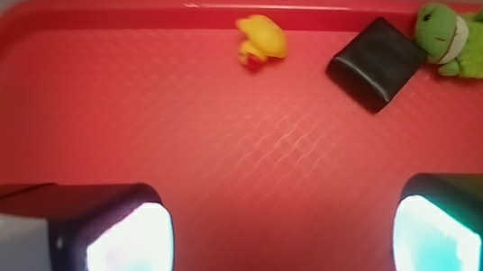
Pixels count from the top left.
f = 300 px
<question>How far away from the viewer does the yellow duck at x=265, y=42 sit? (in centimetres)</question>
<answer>Around 18 cm.</answer>
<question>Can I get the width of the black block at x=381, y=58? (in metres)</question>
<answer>Around 0.05 m.</answer>
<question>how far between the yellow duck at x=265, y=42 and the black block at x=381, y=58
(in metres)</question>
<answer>Around 0.07 m.</answer>
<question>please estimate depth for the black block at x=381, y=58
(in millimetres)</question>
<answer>Around 179 mm.</answer>
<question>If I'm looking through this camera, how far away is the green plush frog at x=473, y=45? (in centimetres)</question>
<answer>Around 18 cm.</answer>
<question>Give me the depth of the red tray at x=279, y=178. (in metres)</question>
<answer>Around 0.18 m.</answer>
